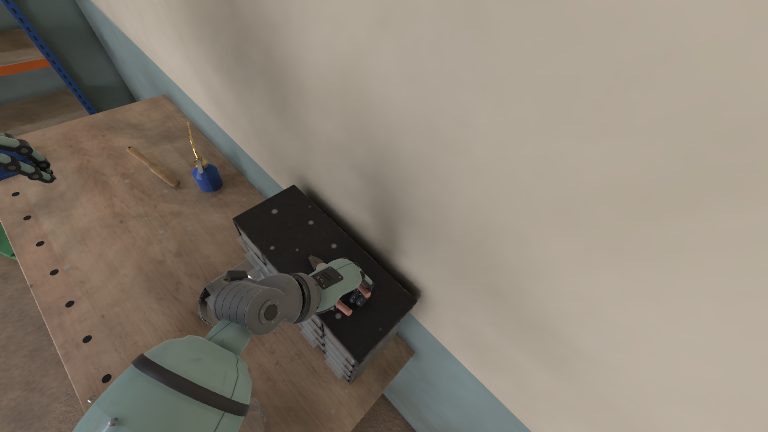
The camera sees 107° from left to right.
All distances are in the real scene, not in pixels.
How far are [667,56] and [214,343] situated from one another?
430 mm

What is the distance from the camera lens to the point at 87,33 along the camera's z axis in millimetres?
1749

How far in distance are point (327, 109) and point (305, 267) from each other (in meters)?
0.303

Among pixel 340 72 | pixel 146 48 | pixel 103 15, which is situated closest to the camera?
pixel 340 72

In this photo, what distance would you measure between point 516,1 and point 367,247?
510 mm

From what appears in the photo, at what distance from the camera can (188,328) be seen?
2.443ft

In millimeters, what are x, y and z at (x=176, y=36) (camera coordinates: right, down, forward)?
(-570, -493, 785)

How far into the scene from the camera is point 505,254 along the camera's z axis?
0.365 m

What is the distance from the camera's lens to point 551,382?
440mm

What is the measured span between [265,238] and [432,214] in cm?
36.7

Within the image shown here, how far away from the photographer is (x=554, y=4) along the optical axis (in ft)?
0.668

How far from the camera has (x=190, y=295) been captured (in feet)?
2.602

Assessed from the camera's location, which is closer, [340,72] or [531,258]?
[531,258]

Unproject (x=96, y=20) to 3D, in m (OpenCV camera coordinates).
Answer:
(-1.520, -1.034, 1.509)

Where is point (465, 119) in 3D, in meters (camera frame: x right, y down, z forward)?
(0.086, -0.102, 0.302)

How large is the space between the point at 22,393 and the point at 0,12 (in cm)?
190.1

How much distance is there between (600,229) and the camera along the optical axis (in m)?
0.265

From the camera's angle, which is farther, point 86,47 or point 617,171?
point 86,47

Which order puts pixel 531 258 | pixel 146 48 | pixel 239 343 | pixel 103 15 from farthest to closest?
pixel 103 15 → pixel 146 48 → pixel 531 258 → pixel 239 343

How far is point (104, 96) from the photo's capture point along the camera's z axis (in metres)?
1.992

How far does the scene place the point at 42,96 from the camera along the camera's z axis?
5.776 ft

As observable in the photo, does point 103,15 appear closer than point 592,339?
No

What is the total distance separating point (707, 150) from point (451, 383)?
724 millimetres
